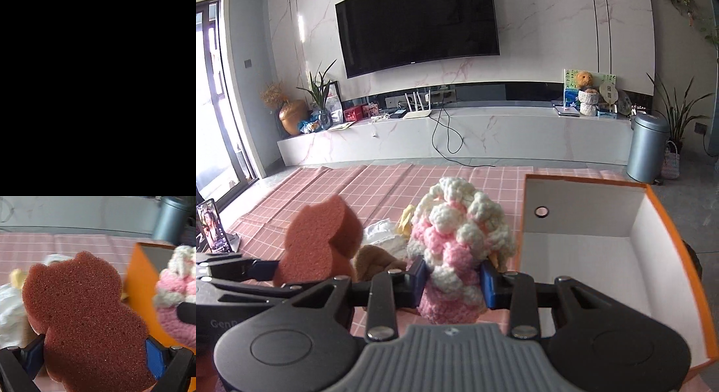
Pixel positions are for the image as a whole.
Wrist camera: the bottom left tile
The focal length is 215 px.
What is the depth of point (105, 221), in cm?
162.8
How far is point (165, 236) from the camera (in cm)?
159.8
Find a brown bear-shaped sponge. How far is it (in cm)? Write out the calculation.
Location: (83, 322)
Edges: (44, 347), (138, 315)
Size in pixels = √((138 - 44)² + (347 - 315)²) = 99 px
True size ≈ 6.3 cm
Distance from the camera = focal length · true size / size in pixels = 215 · 6.3 / 99 = 13.7 cm
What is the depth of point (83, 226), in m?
1.608
